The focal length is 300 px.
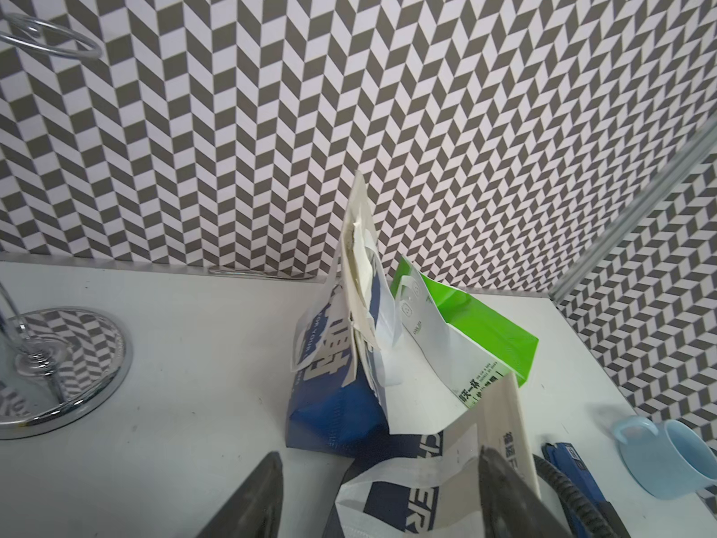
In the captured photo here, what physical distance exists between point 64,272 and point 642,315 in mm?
1090

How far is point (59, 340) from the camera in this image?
0.369 metres

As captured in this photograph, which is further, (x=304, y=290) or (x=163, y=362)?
(x=304, y=290)

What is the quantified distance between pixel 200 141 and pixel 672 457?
0.814 metres

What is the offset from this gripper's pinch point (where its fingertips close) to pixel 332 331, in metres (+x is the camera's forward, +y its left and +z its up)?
(0.189, 0.026, 0.000)

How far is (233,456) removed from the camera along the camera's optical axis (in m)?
0.341

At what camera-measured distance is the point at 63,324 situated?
0.386 m

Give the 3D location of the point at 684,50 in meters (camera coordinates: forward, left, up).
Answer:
(0.460, -0.491, 0.311)

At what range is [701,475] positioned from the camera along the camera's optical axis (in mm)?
406

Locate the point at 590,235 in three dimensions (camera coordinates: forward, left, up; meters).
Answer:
(0.712, -0.556, 0.075)

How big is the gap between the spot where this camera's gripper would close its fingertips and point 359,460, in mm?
250

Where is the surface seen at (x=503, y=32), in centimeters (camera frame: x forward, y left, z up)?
(40.4, -18.8, 28.5)

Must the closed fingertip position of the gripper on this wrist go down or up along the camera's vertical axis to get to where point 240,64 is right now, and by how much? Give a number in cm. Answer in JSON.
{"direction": "up", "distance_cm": 28.3}

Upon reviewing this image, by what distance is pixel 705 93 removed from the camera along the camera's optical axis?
0.518 m

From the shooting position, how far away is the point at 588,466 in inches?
18.73

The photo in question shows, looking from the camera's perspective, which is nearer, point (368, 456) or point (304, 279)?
point (368, 456)

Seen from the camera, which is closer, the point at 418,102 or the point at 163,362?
the point at 163,362

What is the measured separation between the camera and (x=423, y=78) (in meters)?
0.422

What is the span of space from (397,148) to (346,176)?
89 millimetres

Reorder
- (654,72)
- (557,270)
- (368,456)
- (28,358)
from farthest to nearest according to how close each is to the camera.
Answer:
1. (557,270)
2. (654,72)
3. (28,358)
4. (368,456)

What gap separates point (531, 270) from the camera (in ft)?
2.403

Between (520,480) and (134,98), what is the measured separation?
49.5 centimetres

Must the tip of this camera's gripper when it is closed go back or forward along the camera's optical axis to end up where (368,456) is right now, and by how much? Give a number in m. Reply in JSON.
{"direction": "forward", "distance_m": 0.209}

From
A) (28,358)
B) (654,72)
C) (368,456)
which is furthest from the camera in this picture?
(654,72)

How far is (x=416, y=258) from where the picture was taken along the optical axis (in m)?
0.628

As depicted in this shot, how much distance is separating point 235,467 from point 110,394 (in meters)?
0.167

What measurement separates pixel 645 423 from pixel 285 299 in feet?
2.084
